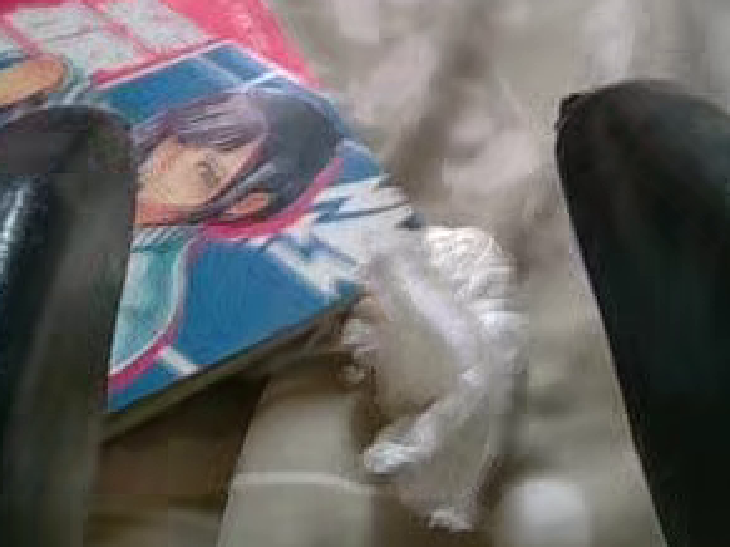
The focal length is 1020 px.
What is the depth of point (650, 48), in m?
0.299
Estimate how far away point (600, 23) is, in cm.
30.6
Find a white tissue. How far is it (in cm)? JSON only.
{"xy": [437, 332], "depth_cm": 23.4}
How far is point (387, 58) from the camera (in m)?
0.302
